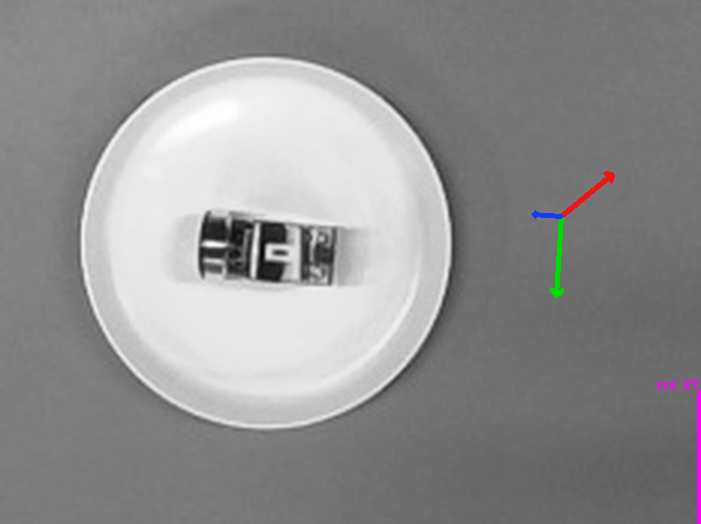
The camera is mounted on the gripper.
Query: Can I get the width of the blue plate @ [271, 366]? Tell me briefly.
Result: About 18.9 cm across.
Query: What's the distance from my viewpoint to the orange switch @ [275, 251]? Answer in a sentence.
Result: The orange switch @ [275, 251] sits about 56.5 cm away.
